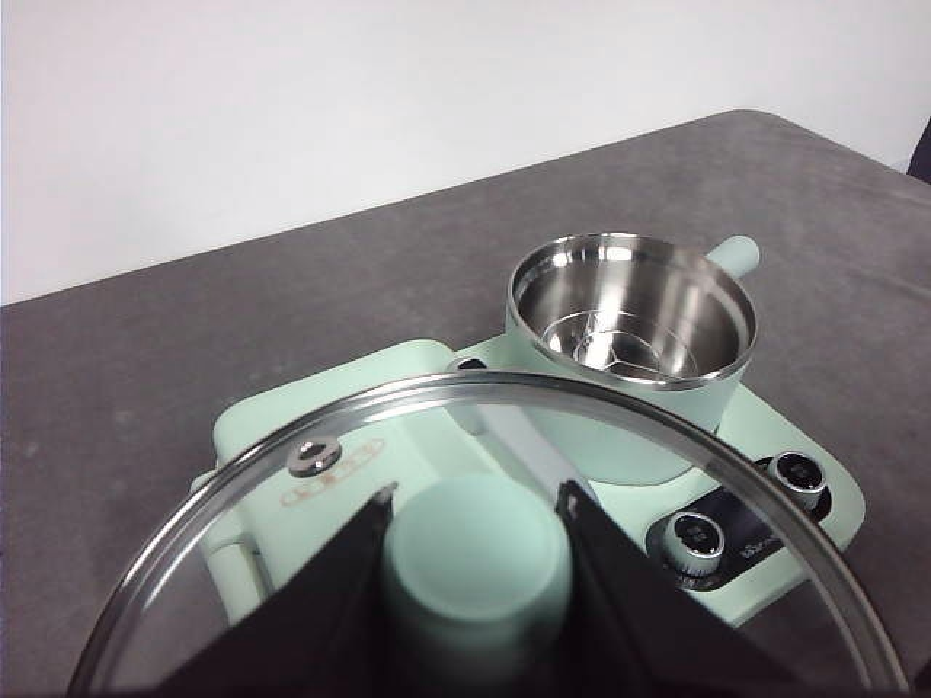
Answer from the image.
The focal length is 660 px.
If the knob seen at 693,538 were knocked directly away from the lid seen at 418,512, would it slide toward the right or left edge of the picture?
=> right
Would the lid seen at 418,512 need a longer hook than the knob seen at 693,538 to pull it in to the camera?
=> no
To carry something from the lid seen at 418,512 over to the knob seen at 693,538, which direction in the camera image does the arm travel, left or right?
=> right
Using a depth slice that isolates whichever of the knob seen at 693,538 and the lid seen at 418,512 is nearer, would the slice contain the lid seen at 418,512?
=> yes
